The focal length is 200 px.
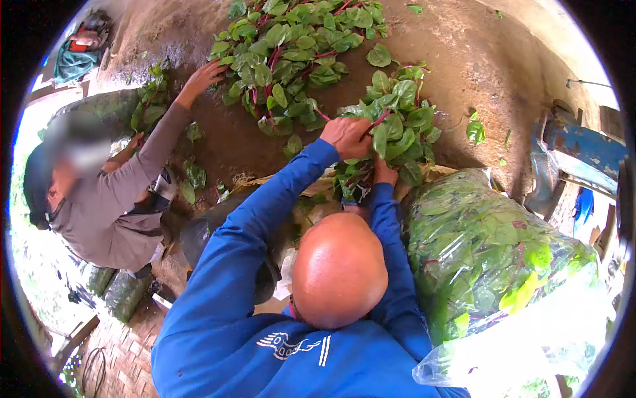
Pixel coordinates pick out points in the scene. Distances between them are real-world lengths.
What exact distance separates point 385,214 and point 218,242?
32.5 centimetres

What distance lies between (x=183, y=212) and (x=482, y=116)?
1213 millimetres

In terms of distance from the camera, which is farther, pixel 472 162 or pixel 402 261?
pixel 472 162

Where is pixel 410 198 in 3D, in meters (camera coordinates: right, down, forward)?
(0.250, -0.028, 0.542)

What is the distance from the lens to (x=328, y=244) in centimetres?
19.3

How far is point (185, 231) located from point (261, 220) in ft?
2.399

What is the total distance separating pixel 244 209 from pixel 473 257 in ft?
1.228

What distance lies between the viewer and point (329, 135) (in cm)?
39.4

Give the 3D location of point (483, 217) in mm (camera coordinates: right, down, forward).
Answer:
(275, 16, 266)

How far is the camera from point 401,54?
1.394 feet

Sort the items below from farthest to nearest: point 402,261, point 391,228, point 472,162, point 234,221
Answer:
1. point 472,162
2. point 391,228
3. point 402,261
4. point 234,221

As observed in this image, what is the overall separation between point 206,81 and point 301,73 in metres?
0.316

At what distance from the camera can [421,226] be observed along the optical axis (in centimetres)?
39.6

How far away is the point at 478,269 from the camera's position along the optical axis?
21.2cm

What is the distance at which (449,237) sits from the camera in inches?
12.14

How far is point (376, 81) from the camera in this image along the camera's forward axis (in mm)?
402

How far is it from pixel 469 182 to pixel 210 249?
1.927 feet

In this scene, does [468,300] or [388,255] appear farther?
[388,255]

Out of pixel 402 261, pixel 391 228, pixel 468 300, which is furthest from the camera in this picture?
pixel 391 228

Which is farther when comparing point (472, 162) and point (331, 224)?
point (472, 162)

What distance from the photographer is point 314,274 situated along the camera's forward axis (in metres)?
0.184

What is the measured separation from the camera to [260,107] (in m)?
0.517

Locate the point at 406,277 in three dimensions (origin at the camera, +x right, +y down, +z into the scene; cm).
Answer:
(15.7, 13.0, 34.0)
